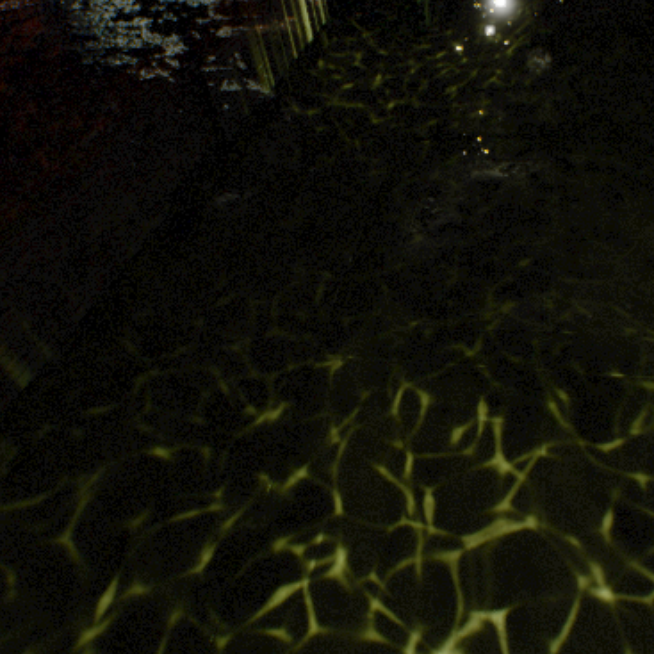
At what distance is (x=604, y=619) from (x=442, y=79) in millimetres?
9890

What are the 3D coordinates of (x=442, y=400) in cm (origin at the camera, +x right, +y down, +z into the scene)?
(122, 73, 588)

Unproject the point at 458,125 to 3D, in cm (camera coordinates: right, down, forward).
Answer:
(236, -358, 959)

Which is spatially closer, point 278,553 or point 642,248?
point 278,553

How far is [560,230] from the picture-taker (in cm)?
754

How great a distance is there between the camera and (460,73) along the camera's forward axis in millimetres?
10923

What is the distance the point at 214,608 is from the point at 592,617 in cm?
295

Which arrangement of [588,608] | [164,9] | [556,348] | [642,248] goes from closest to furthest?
[588,608], [556,348], [642,248], [164,9]

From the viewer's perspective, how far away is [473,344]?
20.6ft

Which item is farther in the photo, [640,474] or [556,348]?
[556,348]

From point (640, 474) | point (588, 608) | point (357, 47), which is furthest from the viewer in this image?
point (357, 47)

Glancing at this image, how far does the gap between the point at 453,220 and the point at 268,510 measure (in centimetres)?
487

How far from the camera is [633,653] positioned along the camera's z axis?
418 centimetres

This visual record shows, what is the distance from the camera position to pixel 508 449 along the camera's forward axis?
5443 millimetres

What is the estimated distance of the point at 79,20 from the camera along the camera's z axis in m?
6.09

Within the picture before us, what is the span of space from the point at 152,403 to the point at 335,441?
1935 mm

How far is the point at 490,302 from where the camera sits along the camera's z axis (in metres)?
6.87

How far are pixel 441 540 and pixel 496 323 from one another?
2586 mm

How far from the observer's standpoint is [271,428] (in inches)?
235

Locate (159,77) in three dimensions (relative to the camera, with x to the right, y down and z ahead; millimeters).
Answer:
(-2217, -3392, 7667)

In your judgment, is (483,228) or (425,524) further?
(483,228)

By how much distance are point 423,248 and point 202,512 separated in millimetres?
4381

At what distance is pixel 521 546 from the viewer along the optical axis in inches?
192
